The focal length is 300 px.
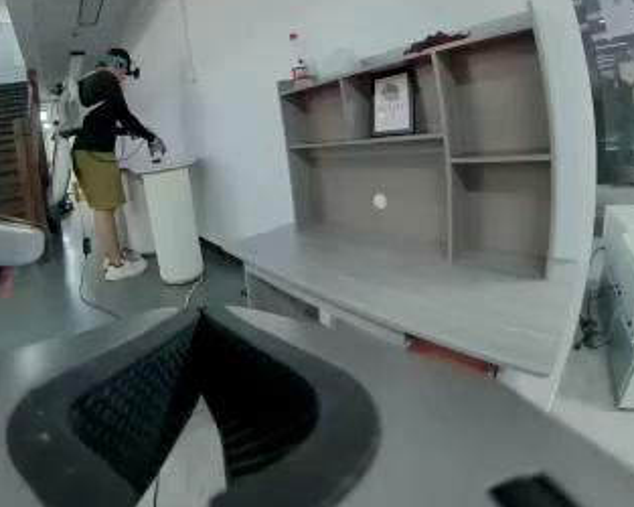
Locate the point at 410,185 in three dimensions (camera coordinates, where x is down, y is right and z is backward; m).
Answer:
(-0.215, 0.322, -1.079)

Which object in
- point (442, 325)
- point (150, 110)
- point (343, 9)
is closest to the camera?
point (442, 325)

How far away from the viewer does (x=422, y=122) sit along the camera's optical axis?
0.966 m

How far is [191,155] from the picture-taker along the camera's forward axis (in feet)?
7.190

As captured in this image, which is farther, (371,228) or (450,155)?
(371,228)

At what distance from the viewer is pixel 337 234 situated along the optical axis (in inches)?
49.22

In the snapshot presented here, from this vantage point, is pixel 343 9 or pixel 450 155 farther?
pixel 343 9

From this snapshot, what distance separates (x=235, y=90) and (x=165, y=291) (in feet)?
4.344

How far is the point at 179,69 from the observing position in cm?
191.3

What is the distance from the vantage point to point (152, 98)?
2460 mm

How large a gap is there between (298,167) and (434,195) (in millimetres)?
550

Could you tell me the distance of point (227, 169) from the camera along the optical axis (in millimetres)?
1863

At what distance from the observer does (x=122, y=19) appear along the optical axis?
8.006 ft

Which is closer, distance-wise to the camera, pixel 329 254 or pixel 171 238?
pixel 329 254

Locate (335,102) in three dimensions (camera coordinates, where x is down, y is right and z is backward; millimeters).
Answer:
(-570, 99, -1137)

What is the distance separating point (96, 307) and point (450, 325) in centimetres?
180.1

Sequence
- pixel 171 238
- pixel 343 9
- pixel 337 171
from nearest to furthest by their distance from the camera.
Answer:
pixel 343 9 < pixel 337 171 < pixel 171 238

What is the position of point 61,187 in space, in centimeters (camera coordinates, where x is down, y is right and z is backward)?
(-39.5, -186.8, -172.6)

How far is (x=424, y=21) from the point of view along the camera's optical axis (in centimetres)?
80.9

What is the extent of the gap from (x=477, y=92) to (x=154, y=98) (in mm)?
2764

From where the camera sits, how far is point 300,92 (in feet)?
3.845

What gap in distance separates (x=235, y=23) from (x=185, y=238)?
1368 mm

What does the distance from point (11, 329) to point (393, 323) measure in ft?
6.280
